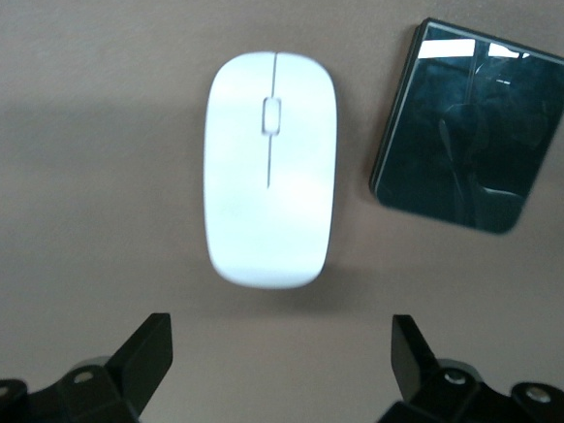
> What's the left-right, up-down, front-back correction to get the jaws on the black phone?
1: right: 3 inches, down: 4 inches and forward: 0 inches
2: left: 3 inches, up: 4 inches and forward: 0 inches
3: left: 3 inches, down: 4 inches and forward: 0 inches
4: right: 3 inches, up: 4 inches and forward: 0 inches
4
> how much do i slide the jaws over and up or down so they're lined up on the mouse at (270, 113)
1: left: 0 inches and up: 4 inches
2: left: 0 inches and down: 4 inches
1
